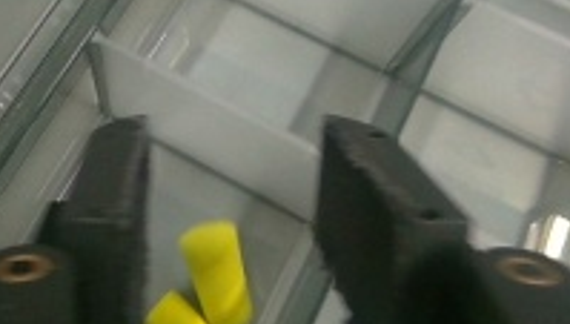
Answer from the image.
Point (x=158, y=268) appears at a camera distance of 152 millimetres.
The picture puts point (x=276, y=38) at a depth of 176 millimetres.
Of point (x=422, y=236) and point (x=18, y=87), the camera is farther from point (x=18, y=87).
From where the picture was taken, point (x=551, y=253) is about 173 millimetres away.
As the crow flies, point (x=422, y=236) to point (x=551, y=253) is 111 millimetres.
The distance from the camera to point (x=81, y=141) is 155 millimetres.
